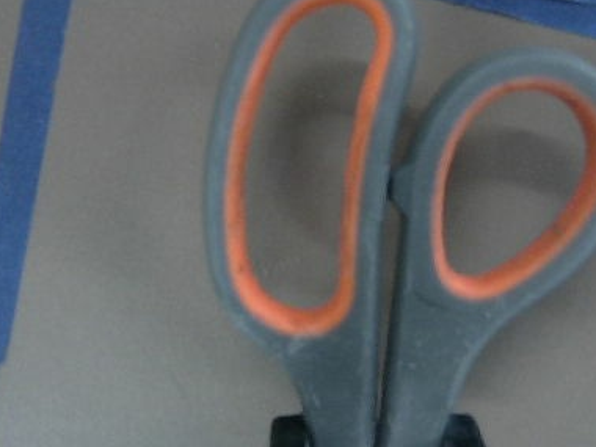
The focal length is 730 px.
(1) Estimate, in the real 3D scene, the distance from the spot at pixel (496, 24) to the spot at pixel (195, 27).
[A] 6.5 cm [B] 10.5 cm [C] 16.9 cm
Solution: [A] 6.5 cm
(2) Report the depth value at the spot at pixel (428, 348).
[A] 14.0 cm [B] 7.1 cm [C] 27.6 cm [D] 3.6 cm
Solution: [A] 14.0 cm
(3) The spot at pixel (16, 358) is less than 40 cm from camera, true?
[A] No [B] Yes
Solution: [B] Yes
